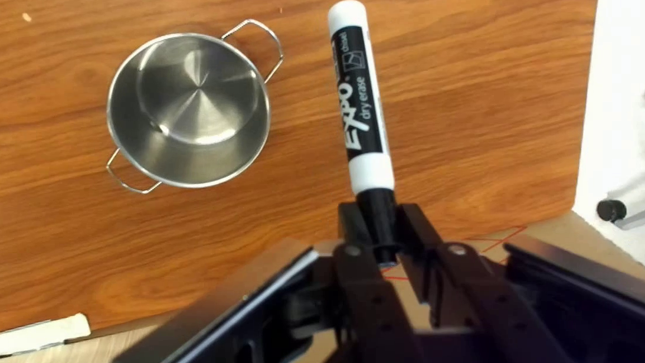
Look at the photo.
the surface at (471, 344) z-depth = 9.6 cm
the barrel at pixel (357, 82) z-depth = 17.2 cm
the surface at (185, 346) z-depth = 8.4 cm
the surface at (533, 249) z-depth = 12.7 cm
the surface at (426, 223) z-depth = 15.1 cm
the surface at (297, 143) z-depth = 34.6 cm
